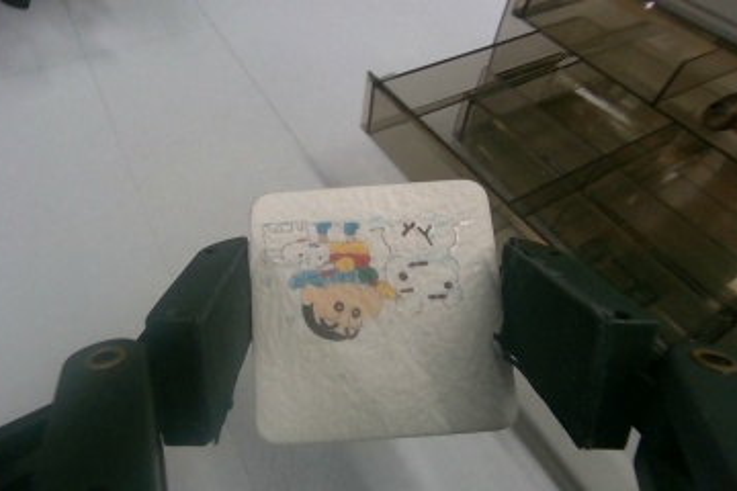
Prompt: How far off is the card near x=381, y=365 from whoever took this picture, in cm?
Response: 8.6 cm.

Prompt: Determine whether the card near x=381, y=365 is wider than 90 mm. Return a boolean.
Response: False

